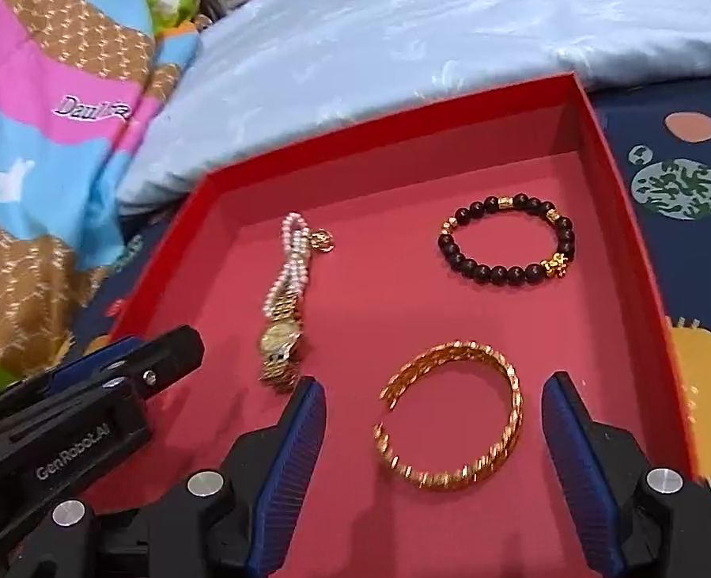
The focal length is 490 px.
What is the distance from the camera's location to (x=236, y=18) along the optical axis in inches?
30.39

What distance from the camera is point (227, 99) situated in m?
0.455

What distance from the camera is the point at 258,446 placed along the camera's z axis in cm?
9.0

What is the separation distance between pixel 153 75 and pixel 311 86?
0.338 metres

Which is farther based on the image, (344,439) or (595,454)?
(344,439)

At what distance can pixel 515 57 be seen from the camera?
0.932ft

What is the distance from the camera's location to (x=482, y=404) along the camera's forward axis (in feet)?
0.574

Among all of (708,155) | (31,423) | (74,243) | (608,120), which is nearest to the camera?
(31,423)

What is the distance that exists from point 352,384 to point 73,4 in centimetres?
71.0

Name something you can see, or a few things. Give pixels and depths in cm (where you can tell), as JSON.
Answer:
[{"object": "pearl bracelet", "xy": [295, 257]}, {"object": "open gold bangle", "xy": [451, 423]}, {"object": "dark beaded bracelet", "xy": [507, 249]}, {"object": "gold watch", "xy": [281, 348], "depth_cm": 22.4}, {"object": "shallow red tray", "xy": [629, 241]}]

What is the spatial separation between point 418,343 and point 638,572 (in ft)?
0.501

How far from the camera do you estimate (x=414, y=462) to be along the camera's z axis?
0.171 m

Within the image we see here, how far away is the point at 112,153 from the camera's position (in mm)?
462

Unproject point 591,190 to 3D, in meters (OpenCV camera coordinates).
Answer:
(0.115, -0.048, 0.218)

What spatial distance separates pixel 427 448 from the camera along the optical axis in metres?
0.173

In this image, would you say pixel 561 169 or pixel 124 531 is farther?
pixel 561 169

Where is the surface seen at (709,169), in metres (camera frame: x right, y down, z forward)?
(0.178, -0.060, 0.196)

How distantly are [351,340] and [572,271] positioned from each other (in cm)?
10.4
